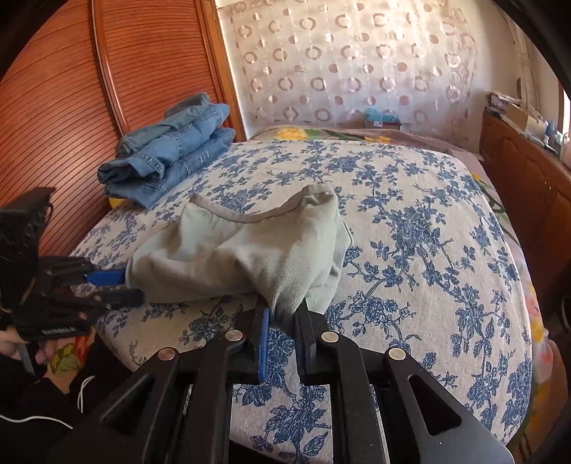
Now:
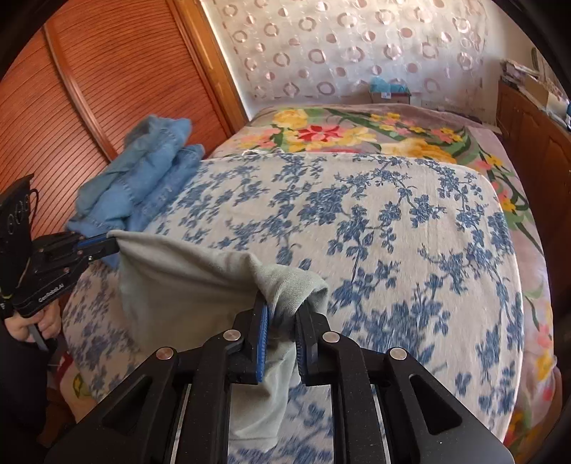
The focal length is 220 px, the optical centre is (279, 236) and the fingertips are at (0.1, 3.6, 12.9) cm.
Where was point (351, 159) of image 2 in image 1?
[359, 144]
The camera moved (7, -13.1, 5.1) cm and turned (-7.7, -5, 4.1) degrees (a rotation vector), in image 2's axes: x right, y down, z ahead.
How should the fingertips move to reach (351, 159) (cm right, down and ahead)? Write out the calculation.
Match in image 1: (359, 144)
Lens distortion: too large to triangulate
Estimated depth ≈ 29.2 cm
Right of the camera ≈ 10.4 cm
Down from the camera ≈ -11.2 cm
Offset = (right, down, depth) − fingertips = (10.4, -11.2, 29.2) − (0.1, 3.6, 12.9) = (10.3, -14.8, 16.3) cm
Would closing now pinch that exact spot? no
